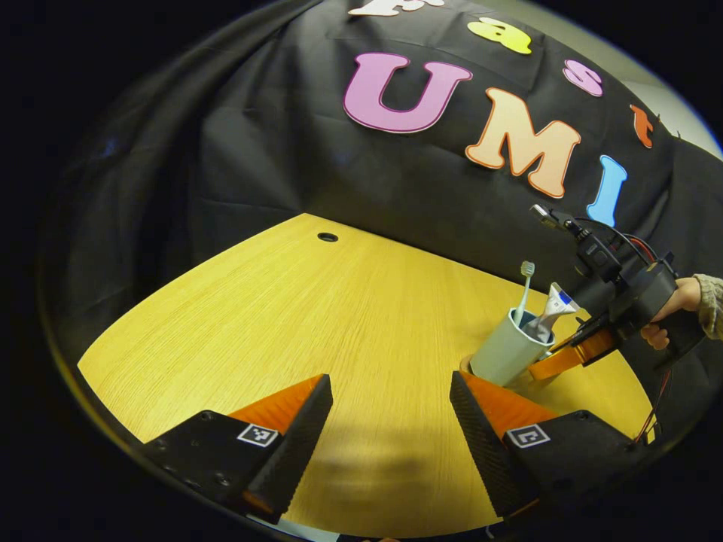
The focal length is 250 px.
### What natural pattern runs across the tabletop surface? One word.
Woodgrain

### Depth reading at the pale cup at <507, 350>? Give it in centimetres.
It's about 23.8 cm away.

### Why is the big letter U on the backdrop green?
It's not green, it's purple-pink.

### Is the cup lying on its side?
No, it's standing up, tilted at most slightly.

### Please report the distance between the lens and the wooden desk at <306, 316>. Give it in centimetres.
32.5 cm from the camera.

